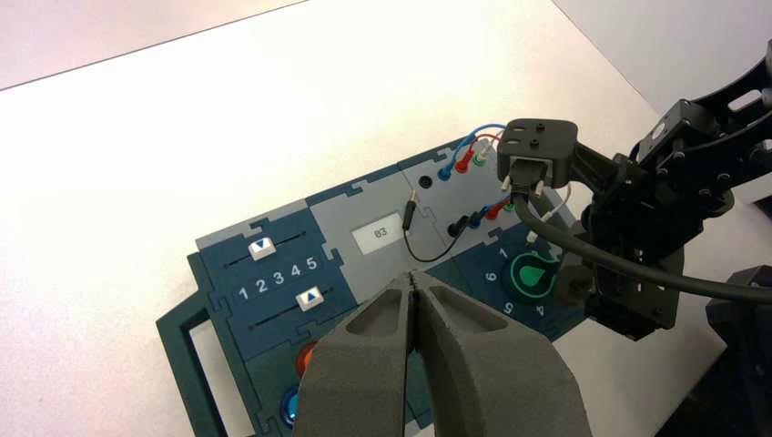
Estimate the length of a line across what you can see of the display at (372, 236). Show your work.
Actual size ≈ 4.6 cm
Edge pixels: (357, 244), (401, 224)
Size in pixels = sqrt((401 - 357)^2 + (244 - 224)^2) = 48 px
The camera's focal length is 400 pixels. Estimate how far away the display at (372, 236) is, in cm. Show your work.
Depth = focal length * actual size / size in pixels = 400 * 4.6 / 48 = 38.3 cm
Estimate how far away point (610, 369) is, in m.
0.447
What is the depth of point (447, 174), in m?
0.399
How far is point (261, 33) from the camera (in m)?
0.530
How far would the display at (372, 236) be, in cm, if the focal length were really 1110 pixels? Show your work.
Depth = focal length * actual size / size in pixels = 1110 * 4.6 / 48 = 106.4 cm
